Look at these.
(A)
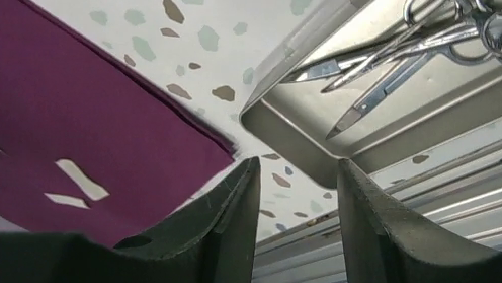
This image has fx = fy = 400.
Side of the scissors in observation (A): right.
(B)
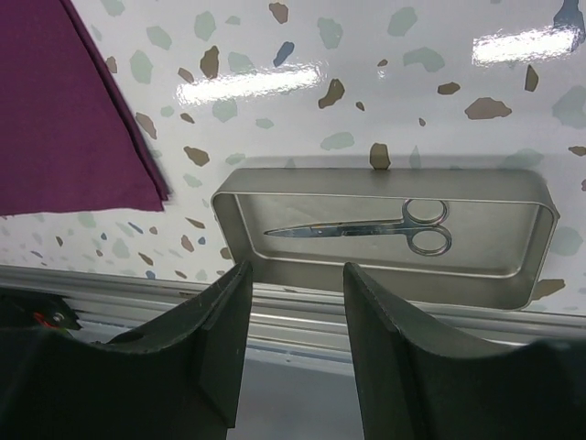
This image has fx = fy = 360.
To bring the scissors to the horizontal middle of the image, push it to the left.
